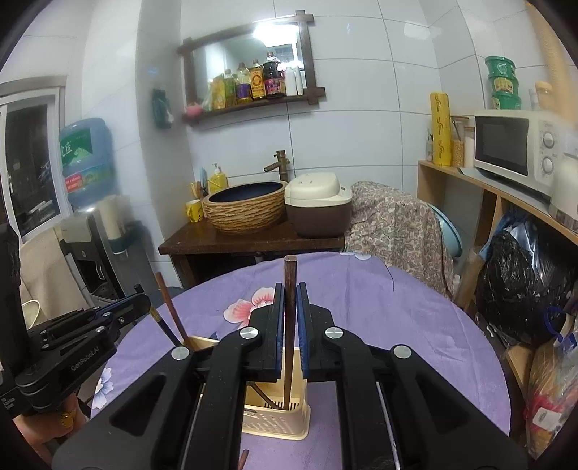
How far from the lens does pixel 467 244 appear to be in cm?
84.4

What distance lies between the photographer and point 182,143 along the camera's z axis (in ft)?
3.489

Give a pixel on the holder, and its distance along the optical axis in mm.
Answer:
(278, 419), 153 mm

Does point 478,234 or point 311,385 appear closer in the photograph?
point 311,385

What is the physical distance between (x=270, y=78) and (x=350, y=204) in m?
0.692

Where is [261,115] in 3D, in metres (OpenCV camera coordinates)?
(-0.147, -0.611, 1.031)

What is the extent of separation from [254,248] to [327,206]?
12.06 inches

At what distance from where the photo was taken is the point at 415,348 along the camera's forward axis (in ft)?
1.001

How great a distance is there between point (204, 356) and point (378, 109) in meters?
1.219

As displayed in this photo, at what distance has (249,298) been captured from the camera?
1.646 feet

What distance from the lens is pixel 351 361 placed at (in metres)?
0.062

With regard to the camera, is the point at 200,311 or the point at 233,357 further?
the point at 200,311

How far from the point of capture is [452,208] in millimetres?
991

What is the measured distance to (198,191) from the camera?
1.158 m

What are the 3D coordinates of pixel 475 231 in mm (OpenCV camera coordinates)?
(867, -6, 771)

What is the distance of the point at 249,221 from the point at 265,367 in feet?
2.548

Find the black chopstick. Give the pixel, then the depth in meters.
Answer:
(163, 325), 0.184 meters

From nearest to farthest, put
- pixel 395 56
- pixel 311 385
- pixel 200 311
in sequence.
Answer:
pixel 311 385 < pixel 200 311 < pixel 395 56

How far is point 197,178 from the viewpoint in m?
1.193
